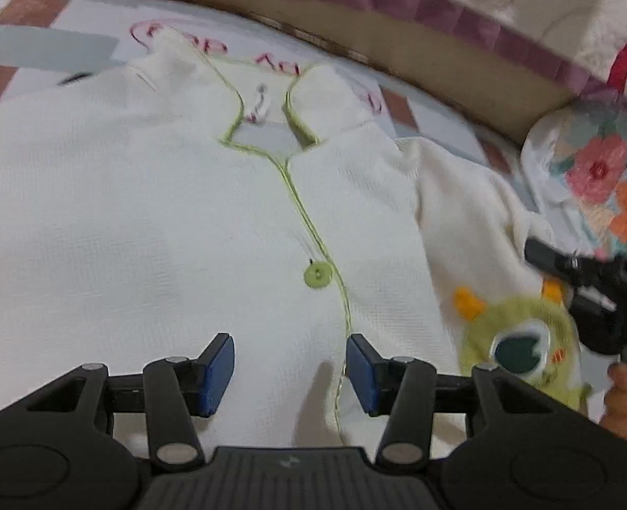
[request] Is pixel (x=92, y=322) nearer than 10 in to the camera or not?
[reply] Yep.
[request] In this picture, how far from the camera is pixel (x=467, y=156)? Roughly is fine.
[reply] 47 cm.
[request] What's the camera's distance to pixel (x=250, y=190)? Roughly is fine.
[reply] 24 cm.
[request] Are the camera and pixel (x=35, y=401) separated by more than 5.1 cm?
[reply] Yep.
